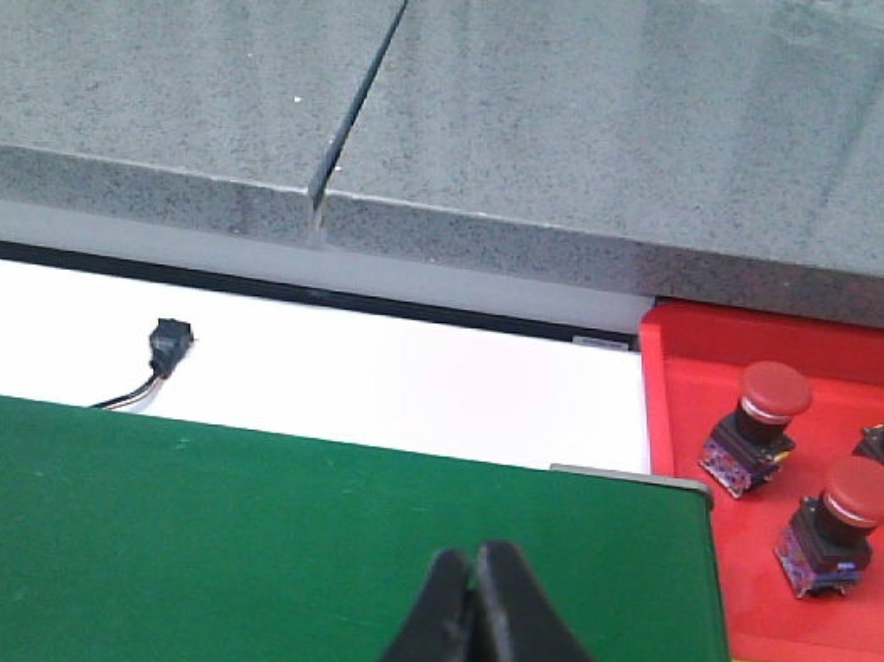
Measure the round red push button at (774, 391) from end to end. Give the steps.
Actual size ≈ 3.4 cm
Endpoints: (741, 391), (809, 391)
Apparent size = 809 - 741 = 68 px
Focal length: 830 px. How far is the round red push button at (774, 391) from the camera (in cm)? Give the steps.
Distance from the camera = focal length * actual size / apparent size = 830 * 3.4 / 68 = 41.5 cm
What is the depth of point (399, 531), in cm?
36.0
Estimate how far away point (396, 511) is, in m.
0.367
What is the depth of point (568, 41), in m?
0.697
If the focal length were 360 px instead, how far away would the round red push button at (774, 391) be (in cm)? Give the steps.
Distance from the camera = focal length * actual size / apparent size = 360 * 3.4 / 68 = 18.0 cm
